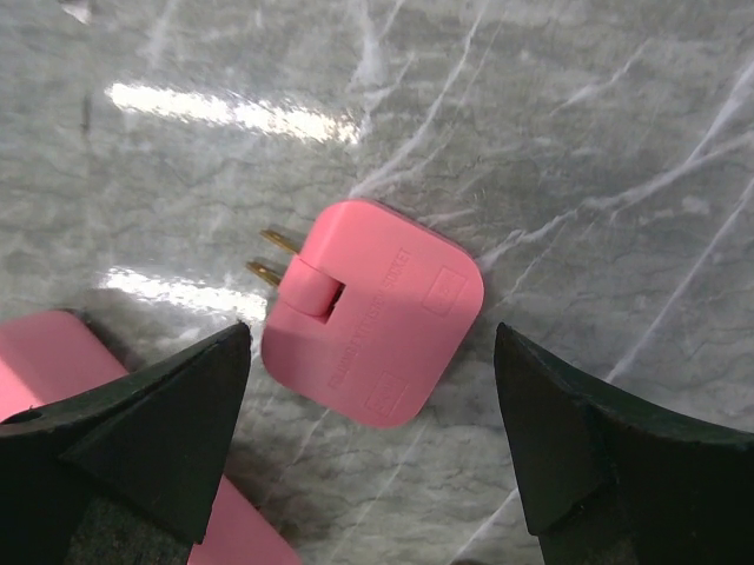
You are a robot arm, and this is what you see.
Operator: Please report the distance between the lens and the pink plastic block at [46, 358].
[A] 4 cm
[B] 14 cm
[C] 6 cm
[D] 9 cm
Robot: [B]
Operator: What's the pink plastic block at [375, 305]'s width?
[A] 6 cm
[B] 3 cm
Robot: [A]
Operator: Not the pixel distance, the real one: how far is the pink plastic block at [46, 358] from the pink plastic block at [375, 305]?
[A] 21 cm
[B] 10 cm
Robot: [B]
